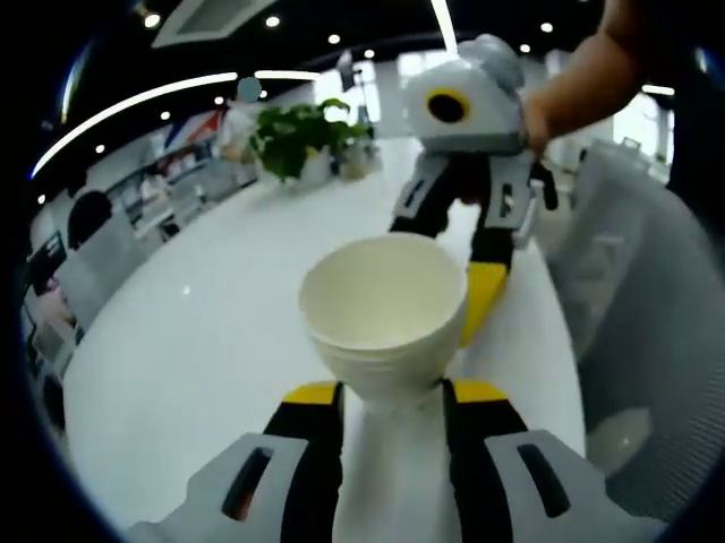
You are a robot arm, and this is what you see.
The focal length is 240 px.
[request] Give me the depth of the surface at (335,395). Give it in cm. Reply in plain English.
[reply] From the viewpoint of this photo, the surface at (335,395) is 9.5 cm away.
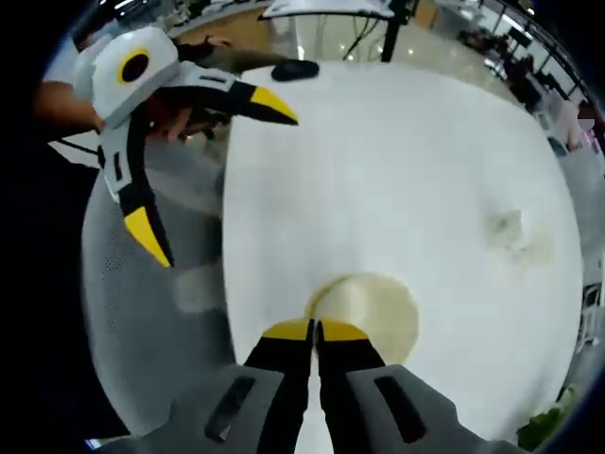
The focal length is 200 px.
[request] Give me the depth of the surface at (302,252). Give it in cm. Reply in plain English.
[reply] From the viewpoint of this photo, the surface at (302,252) is 23.7 cm away.
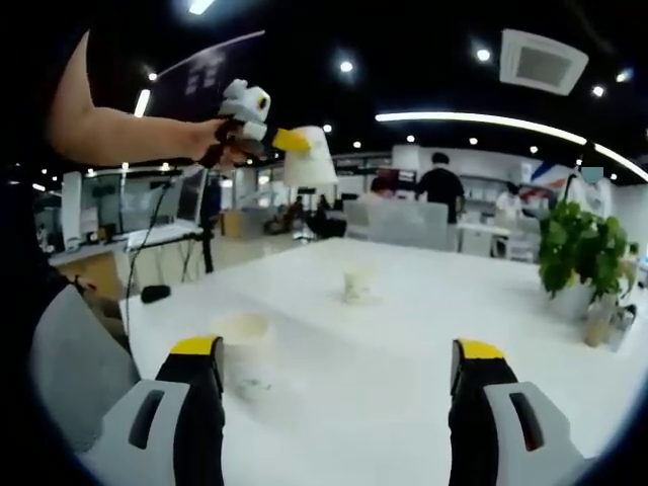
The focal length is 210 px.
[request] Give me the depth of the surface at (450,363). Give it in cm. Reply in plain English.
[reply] From the viewpoint of this photo, the surface at (450,363) is 26.7 cm away.
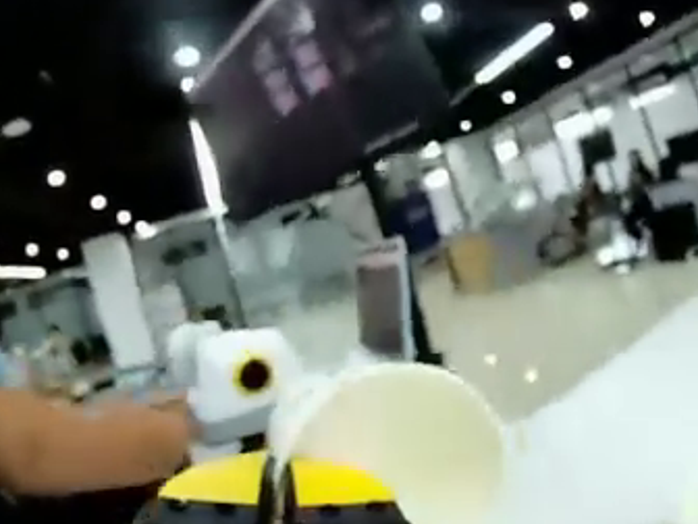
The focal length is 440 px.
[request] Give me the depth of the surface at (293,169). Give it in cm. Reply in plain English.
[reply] From the viewpoint of this photo, the surface at (293,169) is 76.3 cm away.
